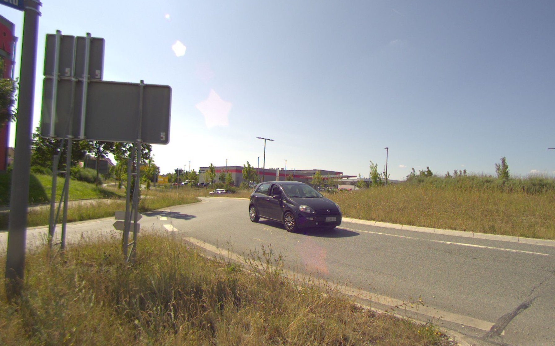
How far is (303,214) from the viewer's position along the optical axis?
8.87m

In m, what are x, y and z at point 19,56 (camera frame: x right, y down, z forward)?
(-2.56, -1.11, 3.01)

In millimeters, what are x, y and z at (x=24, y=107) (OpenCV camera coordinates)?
(-2538, -637, 3048)

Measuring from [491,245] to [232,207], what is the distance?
11491mm

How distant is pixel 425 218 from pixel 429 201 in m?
3.59

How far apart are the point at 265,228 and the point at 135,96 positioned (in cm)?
555

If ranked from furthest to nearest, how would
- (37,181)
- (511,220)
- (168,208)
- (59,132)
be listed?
(37,181), (168,208), (511,220), (59,132)

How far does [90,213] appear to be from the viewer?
11.6 metres

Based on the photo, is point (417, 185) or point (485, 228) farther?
point (417, 185)

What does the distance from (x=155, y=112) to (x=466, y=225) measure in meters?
9.44

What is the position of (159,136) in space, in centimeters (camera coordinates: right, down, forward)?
(-183, -55, 471)

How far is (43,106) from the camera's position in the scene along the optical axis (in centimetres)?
457

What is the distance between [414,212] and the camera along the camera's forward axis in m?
11.9

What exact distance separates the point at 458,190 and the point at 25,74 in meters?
16.8

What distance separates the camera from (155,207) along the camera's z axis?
51.1 feet

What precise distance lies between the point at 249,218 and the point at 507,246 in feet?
25.3

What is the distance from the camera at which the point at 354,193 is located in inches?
703

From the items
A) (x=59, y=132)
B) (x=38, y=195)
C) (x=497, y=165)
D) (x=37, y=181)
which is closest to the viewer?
(x=59, y=132)

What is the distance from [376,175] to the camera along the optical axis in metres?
54.9

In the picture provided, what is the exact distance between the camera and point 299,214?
8941 millimetres

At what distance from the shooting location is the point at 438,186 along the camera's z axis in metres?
15.6

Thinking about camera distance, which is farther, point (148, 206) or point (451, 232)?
point (148, 206)

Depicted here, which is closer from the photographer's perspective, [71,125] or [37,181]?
[71,125]
